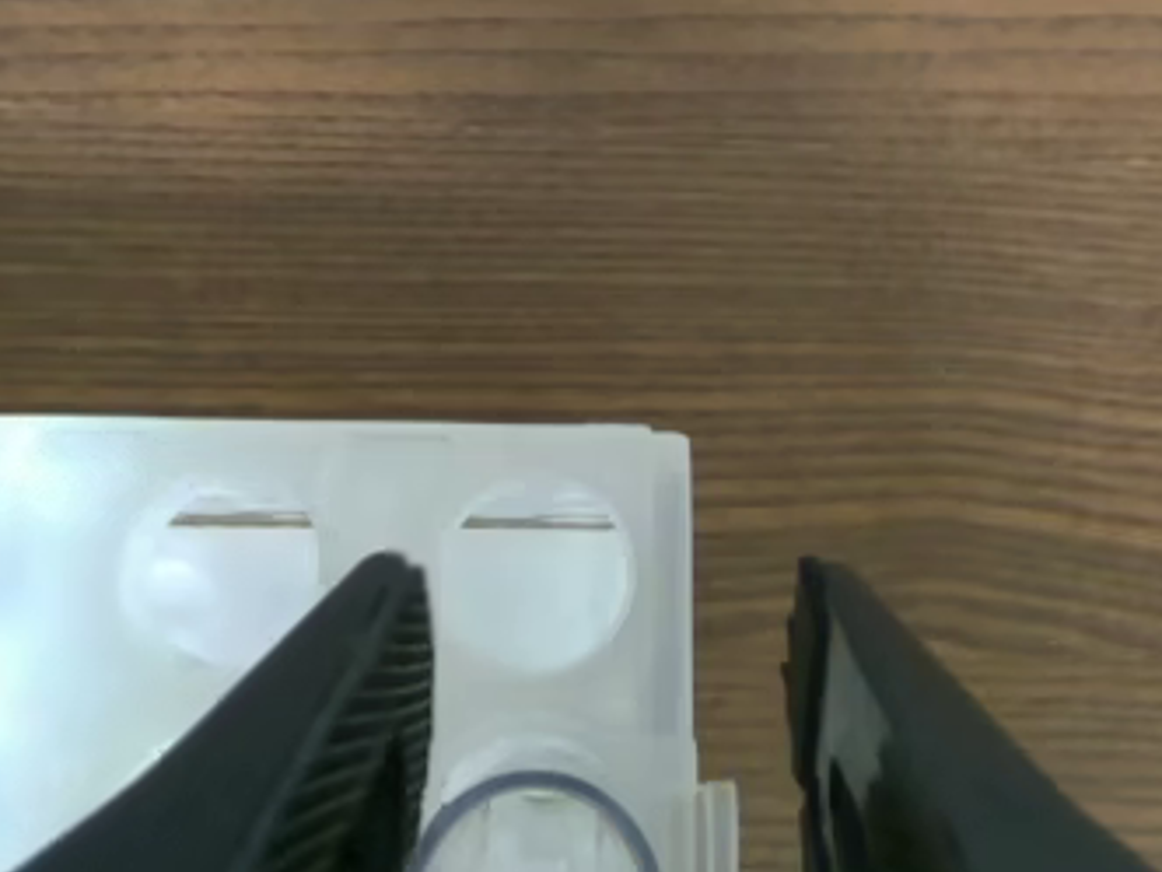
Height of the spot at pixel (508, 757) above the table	9 cm
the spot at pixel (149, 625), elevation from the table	9 cm
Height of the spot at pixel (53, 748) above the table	9 cm
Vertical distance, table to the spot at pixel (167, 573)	9 cm
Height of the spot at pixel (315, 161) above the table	0 cm
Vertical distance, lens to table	21 cm
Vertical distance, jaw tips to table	11 cm
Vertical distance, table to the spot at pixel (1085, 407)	0 cm
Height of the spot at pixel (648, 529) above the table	9 cm
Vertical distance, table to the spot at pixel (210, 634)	9 cm
